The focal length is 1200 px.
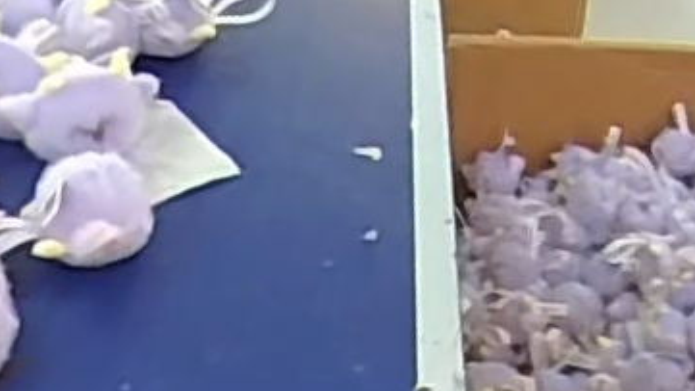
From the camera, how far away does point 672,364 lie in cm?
103.3

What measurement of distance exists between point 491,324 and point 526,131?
247 mm

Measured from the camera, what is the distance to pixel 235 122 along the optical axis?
64.6 cm

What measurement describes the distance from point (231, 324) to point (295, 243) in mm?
67

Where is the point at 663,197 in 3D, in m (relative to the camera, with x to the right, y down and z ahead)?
(0.315, 0.002, 1.182)

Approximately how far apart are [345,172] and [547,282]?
557 mm

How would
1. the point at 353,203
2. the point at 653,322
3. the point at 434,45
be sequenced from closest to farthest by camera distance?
the point at 353,203
the point at 434,45
the point at 653,322

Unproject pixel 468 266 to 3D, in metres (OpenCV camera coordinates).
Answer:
(0.120, 0.070, 1.186)

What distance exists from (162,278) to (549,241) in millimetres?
677

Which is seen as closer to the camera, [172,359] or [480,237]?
[172,359]

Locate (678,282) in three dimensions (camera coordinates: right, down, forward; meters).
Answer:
(0.297, 0.078, 1.063)

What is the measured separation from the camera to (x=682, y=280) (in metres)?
1.061

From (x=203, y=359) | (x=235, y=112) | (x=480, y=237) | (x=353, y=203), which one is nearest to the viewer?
(x=203, y=359)

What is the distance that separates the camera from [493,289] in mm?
1134

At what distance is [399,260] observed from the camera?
1.834ft

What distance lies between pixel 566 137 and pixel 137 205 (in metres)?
0.789

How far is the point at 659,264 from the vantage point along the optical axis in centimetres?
106.9

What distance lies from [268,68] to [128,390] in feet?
0.847

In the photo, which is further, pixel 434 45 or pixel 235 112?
pixel 434 45

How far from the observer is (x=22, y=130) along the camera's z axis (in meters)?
0.600

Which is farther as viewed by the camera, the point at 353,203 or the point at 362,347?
the point at 353,203

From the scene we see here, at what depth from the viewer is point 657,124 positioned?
1.271m

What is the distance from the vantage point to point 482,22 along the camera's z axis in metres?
1.769
